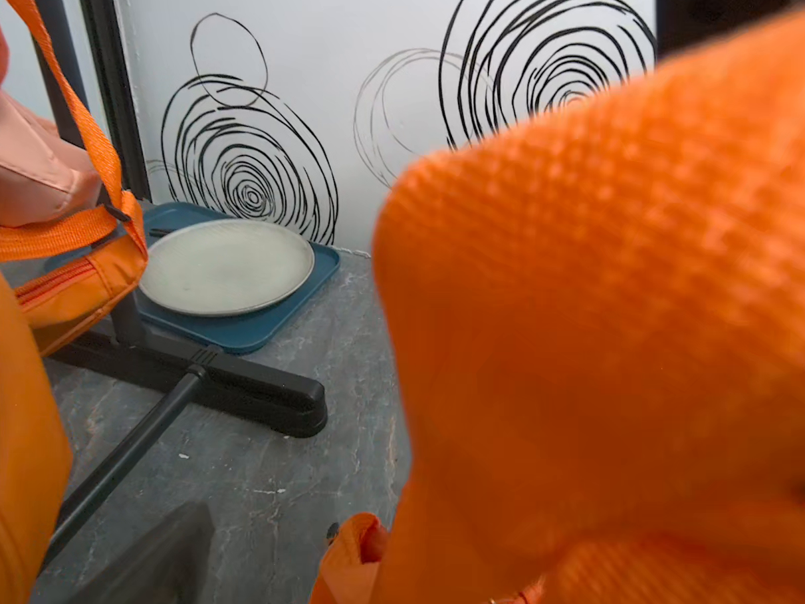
tool tip to the strap seen at (6, 246) (mm): 300
